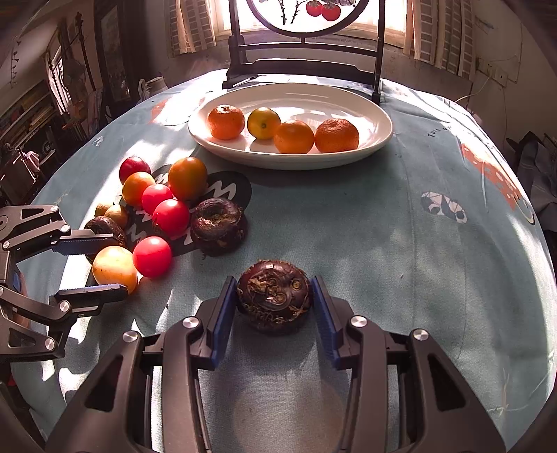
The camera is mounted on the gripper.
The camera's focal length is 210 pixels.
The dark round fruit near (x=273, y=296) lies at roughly 105mm from the camera.
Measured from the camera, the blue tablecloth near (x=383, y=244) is 142mm away.
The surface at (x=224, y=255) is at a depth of 149mm.
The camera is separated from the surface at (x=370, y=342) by 64mm.
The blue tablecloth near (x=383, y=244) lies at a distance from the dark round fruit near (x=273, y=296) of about 91mm.
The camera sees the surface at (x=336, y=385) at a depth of 88mm.
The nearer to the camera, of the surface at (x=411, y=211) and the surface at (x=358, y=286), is the surface at (x=358, y=286).
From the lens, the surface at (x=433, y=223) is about 139mm away.
